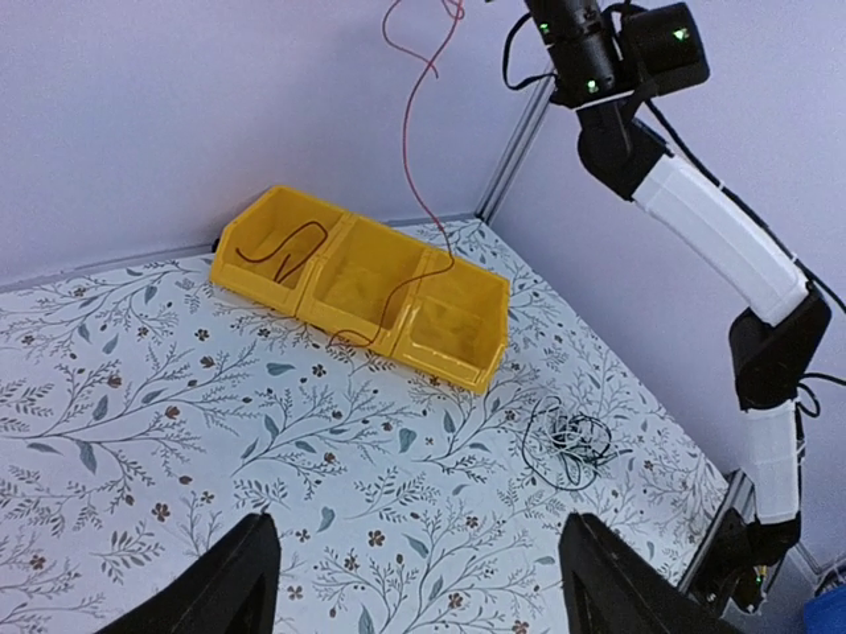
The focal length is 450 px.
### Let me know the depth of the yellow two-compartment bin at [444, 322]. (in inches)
roughly 24.9 in

